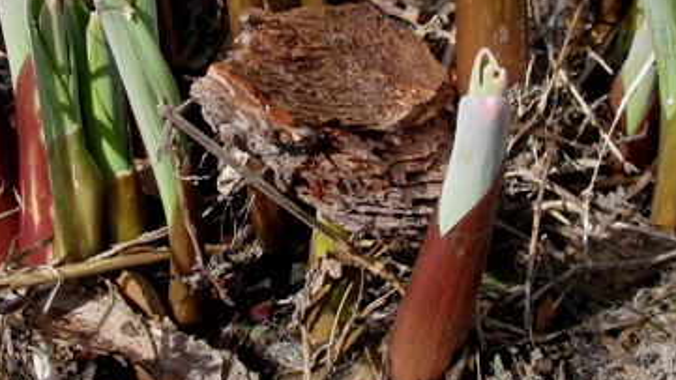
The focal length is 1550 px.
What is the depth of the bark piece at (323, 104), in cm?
43.3
